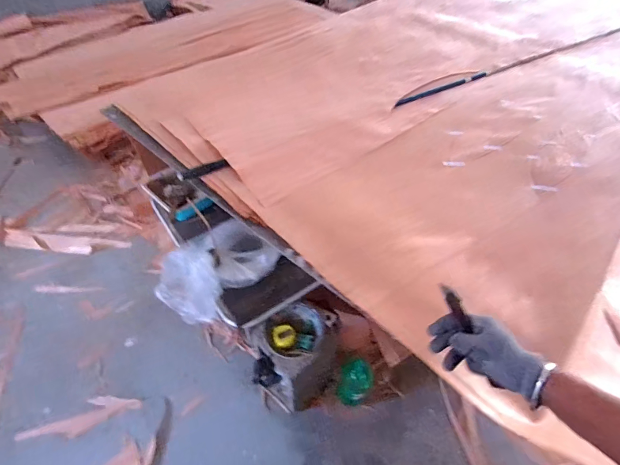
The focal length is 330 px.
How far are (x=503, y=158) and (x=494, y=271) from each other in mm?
389

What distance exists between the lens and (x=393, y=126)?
96.8 cm

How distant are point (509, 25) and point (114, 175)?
7.109ft

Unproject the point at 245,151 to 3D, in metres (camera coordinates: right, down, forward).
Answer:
(-0.166, -0.209, 0.865)

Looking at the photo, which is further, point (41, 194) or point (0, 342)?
point (41, 194)

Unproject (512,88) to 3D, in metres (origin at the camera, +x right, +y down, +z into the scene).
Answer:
(0.667, -0.473, 1.103)

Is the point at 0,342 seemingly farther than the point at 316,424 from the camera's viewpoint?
Yes

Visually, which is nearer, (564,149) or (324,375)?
(564,149)

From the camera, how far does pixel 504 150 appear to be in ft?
2.92

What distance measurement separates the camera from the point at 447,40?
1.30m

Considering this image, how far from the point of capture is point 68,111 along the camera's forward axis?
2212 millimetres

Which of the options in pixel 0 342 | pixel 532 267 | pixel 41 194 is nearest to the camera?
pixel 532 267

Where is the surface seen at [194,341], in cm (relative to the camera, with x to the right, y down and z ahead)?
(-47.0, 44.1, 136.3)

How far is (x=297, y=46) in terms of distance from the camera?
1400 millimetres

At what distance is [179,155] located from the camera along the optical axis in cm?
87.4

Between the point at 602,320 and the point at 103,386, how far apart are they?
5.108 feet

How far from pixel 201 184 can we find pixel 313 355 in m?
0.55

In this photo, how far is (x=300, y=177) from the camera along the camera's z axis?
836 mm

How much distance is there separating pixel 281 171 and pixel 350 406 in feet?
2.87

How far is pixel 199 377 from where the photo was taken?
1.30 meters

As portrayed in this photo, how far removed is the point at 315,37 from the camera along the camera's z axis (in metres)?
1.41

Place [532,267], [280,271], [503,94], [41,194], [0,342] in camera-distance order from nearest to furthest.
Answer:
[532,267] → [280,271] → [503,94] → [0,342] → [41,194]

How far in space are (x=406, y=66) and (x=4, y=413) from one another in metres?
1.91
